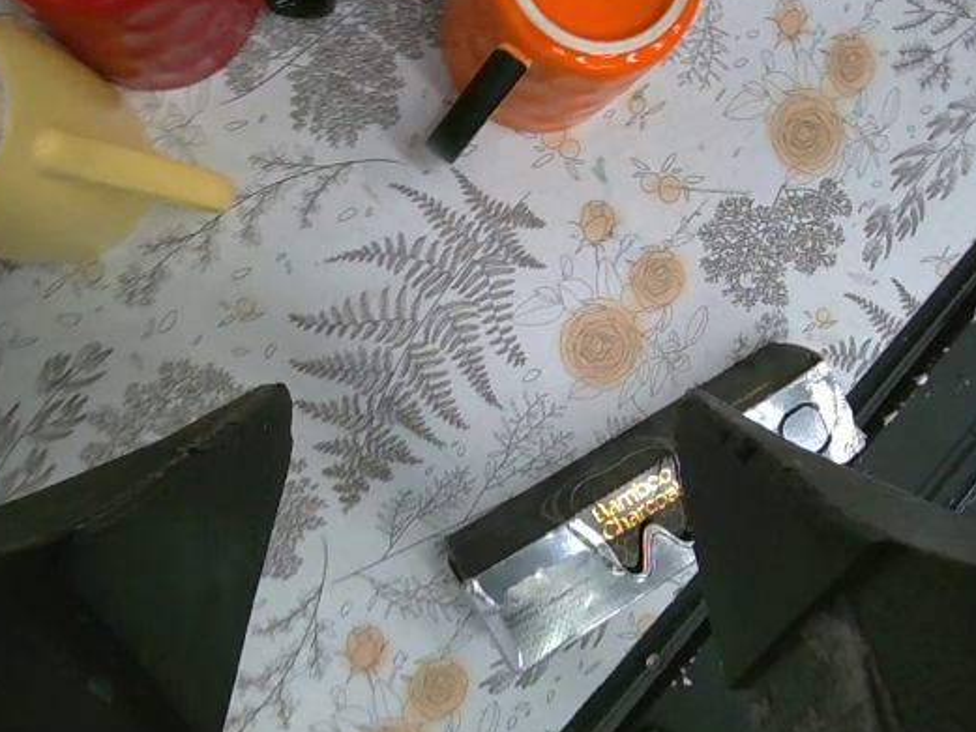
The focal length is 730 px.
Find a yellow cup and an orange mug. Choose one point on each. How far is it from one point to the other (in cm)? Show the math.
Yellow cup: at (21, 160), depth ≈ 20.7 cm
Orange mug: at (549, 32), depth ≈ 24.4 cm
Gap in the image plane ≈ 16.2 cm
Depth gap = 24.4 − 20.7 = 3.7 cm
Straight-line distance = √(gap in the image plane² + depth gap²) = √(16.2² + 3.7²) = 16.6 cm
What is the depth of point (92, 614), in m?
0.08
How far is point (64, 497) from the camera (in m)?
0.09
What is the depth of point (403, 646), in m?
0.33
